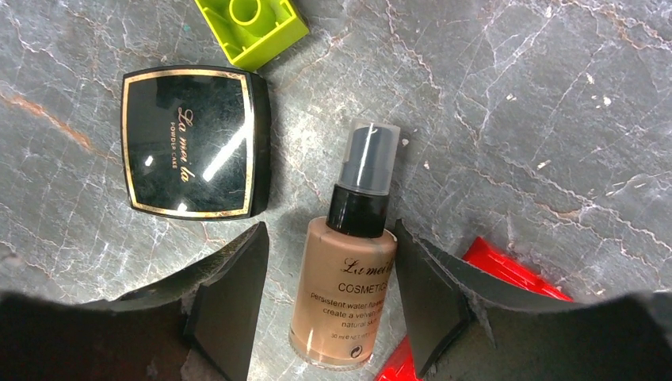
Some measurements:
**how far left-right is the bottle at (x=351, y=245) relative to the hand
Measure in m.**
0.008 m right.

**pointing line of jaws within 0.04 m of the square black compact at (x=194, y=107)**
No.

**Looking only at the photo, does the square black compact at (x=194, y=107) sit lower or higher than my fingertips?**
Higher.

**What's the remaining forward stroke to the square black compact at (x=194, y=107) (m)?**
About 0.037 m.

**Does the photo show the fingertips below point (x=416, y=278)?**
No.

